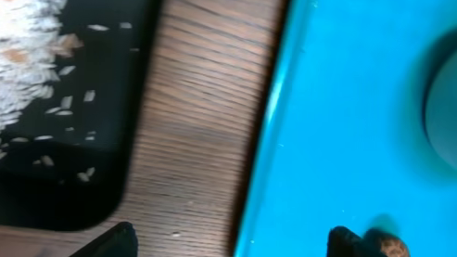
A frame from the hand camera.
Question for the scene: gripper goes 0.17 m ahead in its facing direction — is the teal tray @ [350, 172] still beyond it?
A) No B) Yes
A)
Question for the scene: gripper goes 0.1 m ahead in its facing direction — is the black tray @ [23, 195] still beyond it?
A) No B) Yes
A)
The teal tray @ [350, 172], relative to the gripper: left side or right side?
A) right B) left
A)
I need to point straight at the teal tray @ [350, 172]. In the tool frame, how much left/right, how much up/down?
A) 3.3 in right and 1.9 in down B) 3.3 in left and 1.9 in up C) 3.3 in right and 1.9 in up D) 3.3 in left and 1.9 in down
A)
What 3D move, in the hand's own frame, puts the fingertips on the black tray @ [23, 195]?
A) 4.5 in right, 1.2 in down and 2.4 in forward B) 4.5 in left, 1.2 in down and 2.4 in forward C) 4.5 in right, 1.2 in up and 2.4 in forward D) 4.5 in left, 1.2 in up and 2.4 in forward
B)
